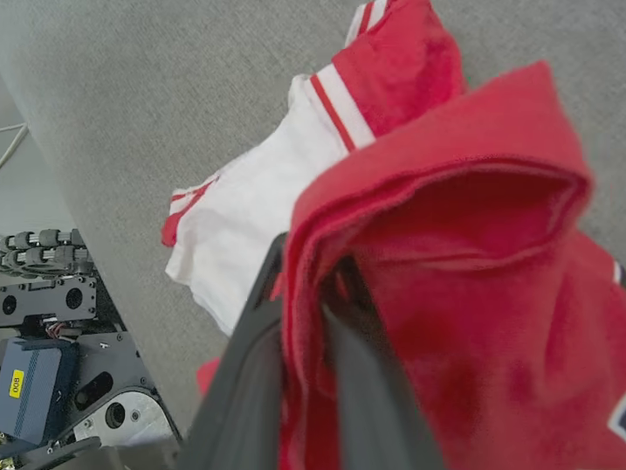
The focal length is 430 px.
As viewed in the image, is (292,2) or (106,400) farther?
(106,400)

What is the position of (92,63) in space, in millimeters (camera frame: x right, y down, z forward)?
(-150, -117, 280)

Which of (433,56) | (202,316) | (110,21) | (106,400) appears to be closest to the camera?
(433,56)

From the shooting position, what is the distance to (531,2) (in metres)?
0.19

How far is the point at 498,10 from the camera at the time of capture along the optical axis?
7.77 inches

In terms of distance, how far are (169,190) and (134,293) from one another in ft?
0.21

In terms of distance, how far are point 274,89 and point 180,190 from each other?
3.05 inches

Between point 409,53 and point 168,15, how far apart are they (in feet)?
0.56

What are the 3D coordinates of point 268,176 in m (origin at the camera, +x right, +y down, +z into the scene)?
(-0.021, -0.028, 0.196)

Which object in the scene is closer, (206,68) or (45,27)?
(206,68)

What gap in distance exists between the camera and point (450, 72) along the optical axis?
0.18m

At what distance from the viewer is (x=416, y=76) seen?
0.579ft

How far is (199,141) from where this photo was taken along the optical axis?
0.24 metres

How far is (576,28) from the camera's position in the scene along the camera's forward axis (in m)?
0.19

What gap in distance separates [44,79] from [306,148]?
0.773 feet

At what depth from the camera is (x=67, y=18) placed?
0.30 meters

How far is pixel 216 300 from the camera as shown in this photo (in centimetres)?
21.6

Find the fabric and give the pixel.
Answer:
(443,196)
